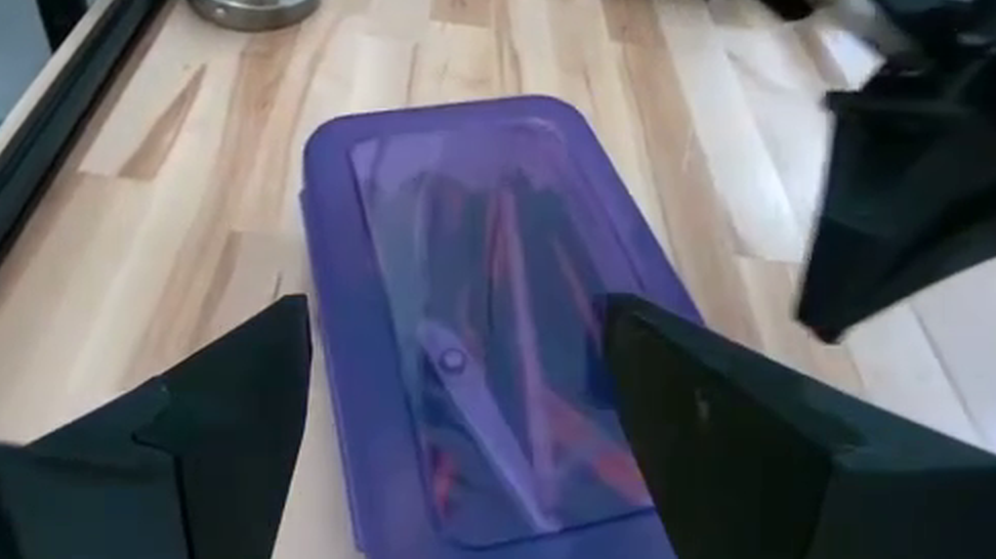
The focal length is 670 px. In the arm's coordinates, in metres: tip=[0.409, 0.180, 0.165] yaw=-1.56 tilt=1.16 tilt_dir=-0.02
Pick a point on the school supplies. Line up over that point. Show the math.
School supplies: pixel (490, 347)
Where the gripper would land: (414, 557)
Offset right in the picture ≈ 0.027 m
Offset up in the picture ≈ 0.070 m
Picture right, in the arm's axes = (cos(yaw), sin(yaw)) = (cos(-1.56), sin(-1.56)) = (0.011, -1.000)
Picture up, in the arm's axes = (-sin(yaw), cos(yaw)) = (1.000, 0.011)
Move = offset right × picture right + offset up × picture up = 0.027 × (0.011, -1.000) + 0.070 × (1.000, 0.011) = (0.070, -0.026) m
Goal = tip + move = (0.409, 0.180) + (0.070, -0.026) = (0.479, 0.154) m
Length of the move = √(0.070² + (-0.026)²) = 0.075 m
Lined up before moving (within 0.02 m)? 0.075 ≥ 0.02, so no
